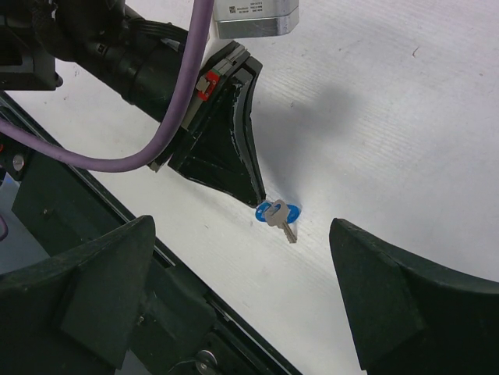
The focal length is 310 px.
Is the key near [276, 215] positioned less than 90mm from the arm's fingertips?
No
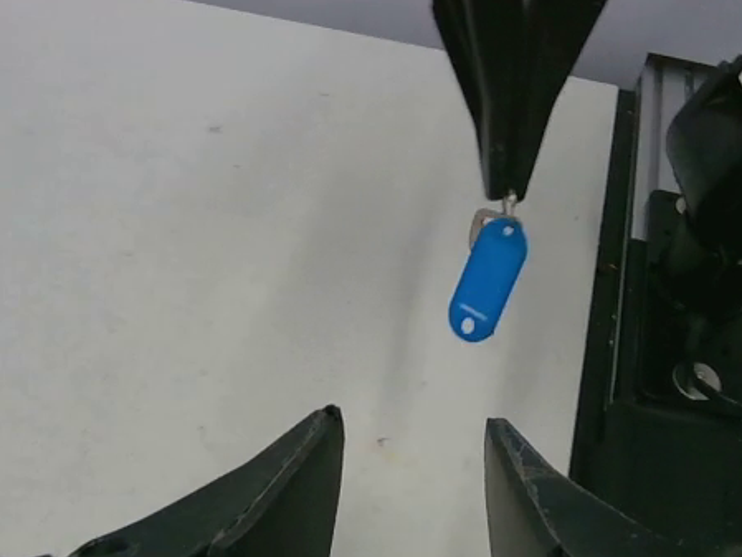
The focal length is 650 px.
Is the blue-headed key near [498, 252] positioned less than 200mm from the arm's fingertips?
Yes
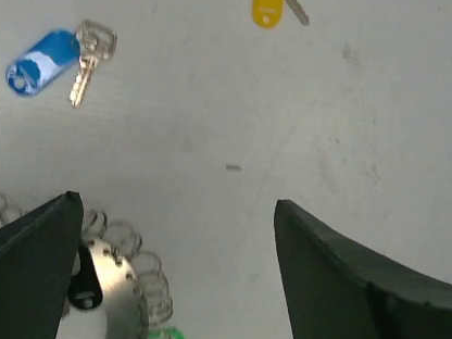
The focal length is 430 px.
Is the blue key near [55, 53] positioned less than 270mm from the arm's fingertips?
Yes
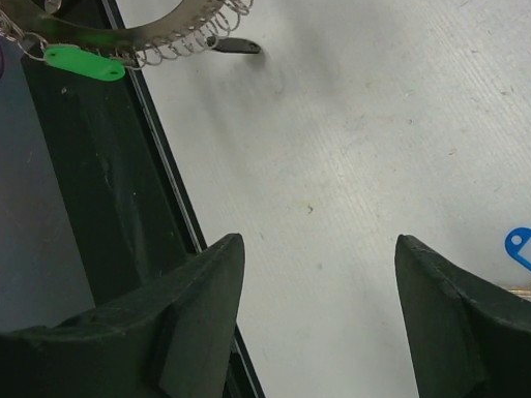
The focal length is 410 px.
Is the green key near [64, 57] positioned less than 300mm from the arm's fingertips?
Yes
